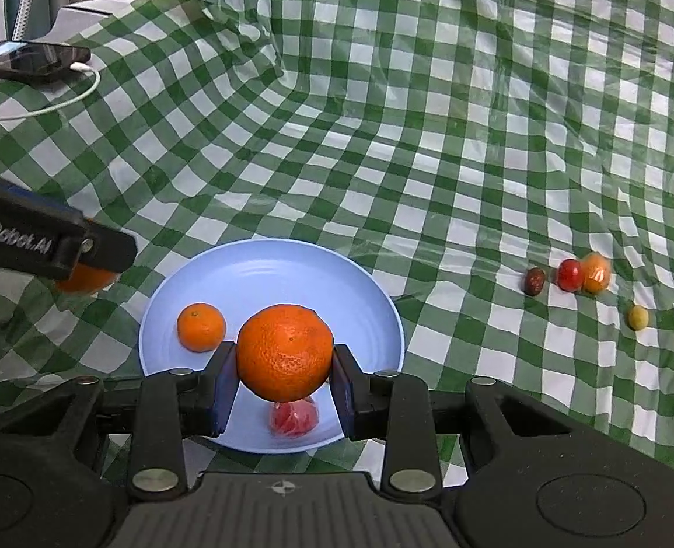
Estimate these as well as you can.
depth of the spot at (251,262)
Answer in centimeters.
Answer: Seen from the camera, the spot at (251,262) lies at a depth of 38.6 centimeters.
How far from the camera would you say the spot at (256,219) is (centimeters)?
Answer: From the lens, the spot at (256,219) is about 44.1 centimeters away.
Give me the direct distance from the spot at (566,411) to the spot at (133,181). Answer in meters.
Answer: Measured point to point, the spot at (566,411) and the spot at (133,181) are 0.462 meters apart.
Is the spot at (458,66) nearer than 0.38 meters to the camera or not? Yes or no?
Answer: No
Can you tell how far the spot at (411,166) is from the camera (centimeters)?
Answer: The distance between the lens and the spot at (411,166) is 55.0 centimeters.
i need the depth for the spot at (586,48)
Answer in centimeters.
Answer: From the lens, the spot at (586,48) is about 51.0 centimeters away.
